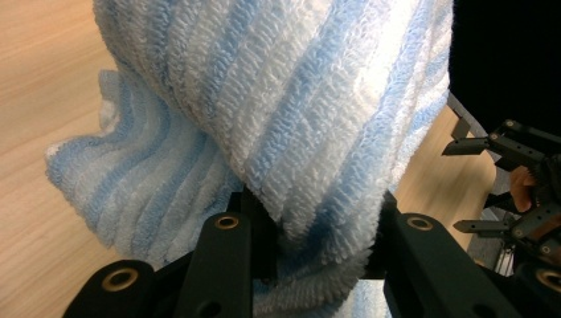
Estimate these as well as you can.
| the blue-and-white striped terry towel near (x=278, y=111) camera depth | 6.9cm |
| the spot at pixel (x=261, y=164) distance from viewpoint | 7.3cm |
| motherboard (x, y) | Motherboard not found |
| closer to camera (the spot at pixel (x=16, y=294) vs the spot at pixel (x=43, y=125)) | The spot at pixel (x=16, y=294) |
